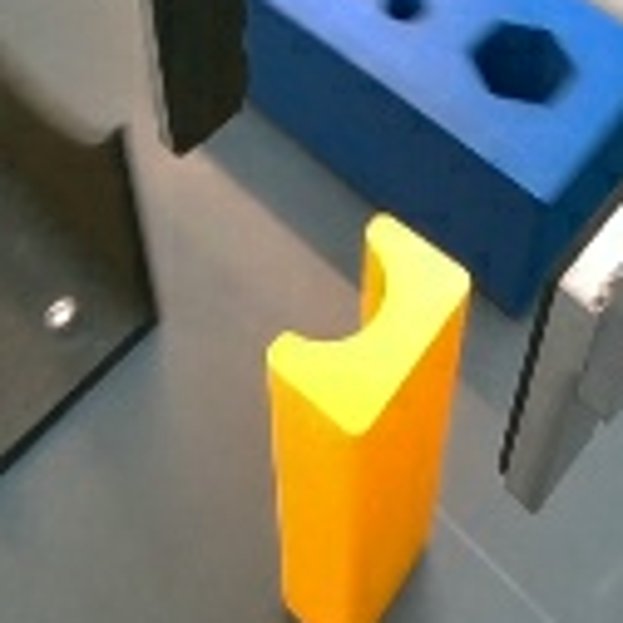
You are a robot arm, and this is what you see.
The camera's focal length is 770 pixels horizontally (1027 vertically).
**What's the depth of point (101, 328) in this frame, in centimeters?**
30.9 cm.

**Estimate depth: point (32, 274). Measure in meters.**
0.325 m.

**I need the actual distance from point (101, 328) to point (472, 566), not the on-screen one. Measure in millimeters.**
159 mm.

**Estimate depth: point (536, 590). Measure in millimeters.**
257 mm.

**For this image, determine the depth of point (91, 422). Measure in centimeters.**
29.5 cm.

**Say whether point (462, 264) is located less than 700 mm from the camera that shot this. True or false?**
True.

